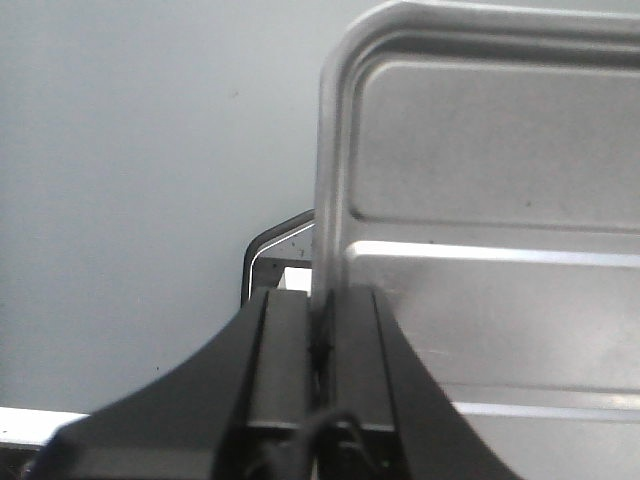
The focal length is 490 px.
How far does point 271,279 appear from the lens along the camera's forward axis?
0.831 m

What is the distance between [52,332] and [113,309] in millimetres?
150

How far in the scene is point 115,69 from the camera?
3.236 feet

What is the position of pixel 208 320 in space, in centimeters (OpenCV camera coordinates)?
(-19.7, 20.2, 96.8)

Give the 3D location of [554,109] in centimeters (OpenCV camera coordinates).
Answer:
(6.0, -2.6, 12.2)

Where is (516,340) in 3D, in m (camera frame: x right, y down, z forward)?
(0.058, 0.035, 0.140)

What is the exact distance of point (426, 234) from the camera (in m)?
0.131

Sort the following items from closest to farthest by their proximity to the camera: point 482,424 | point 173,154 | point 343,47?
point 343,47 → point 482,424 → point 173,154

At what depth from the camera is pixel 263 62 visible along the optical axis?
97.1cm

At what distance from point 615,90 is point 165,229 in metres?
0.850

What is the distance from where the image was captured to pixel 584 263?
0.440 feet

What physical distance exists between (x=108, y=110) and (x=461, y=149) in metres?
0.962

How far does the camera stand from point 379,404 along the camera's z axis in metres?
0.079

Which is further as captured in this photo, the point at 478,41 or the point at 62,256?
the point at 62,256

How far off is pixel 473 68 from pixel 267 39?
935 mm

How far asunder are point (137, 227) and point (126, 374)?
1.075 feet

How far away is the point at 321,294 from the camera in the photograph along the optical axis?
0.404 feet

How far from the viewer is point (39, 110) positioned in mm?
1020

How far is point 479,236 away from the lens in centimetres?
13.0

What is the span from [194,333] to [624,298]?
0.919m

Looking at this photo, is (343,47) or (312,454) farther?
(343,47)

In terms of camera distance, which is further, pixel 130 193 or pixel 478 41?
pixel 130 193

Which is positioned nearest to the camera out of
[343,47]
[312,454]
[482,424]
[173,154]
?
[312,454]
